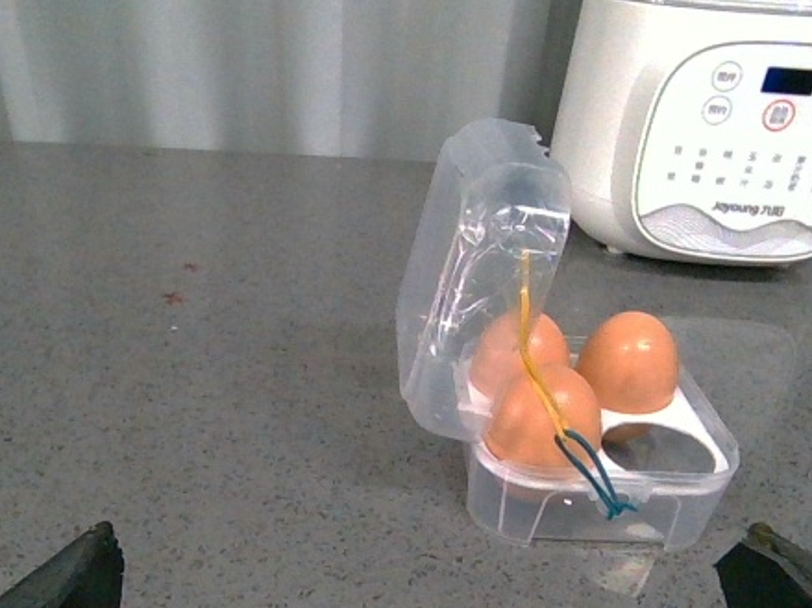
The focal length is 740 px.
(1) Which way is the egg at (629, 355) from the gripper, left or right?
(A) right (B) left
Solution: A
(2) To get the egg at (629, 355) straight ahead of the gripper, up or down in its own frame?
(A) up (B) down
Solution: B
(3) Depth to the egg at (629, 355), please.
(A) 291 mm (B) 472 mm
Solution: A
